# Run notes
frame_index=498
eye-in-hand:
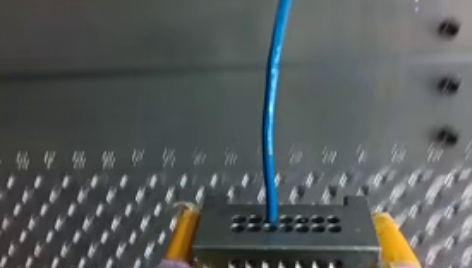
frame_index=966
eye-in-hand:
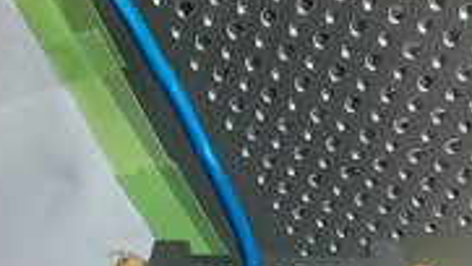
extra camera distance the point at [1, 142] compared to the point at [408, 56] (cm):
11.6
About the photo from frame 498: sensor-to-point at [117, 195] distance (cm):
34.0
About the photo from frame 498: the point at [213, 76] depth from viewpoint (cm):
30.4
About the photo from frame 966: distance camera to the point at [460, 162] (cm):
41.0
